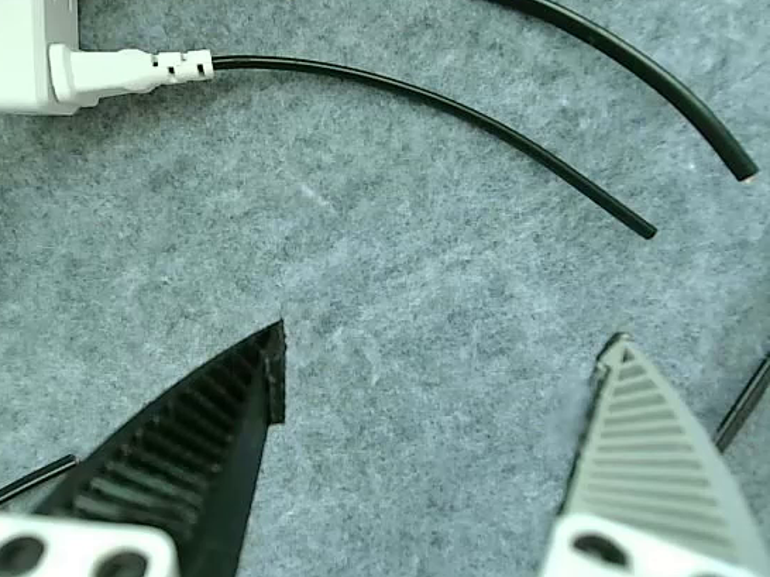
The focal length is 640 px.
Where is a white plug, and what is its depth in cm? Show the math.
Location: (127, 65)
Opposite edges: (51, 74), (192, 81)
Size in the image = √((192 - 51)² + (81 - 74)²) = 141 px
Actual size ≈ 3.4 cm
Distance = focal length × actual size / size in the image = 640 × 3.4 / 141 = 15.4 cm
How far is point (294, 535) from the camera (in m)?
0.21
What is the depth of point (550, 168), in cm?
17.7
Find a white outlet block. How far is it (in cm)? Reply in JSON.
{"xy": [10, 11], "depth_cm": 14.9}
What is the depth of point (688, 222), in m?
0.18
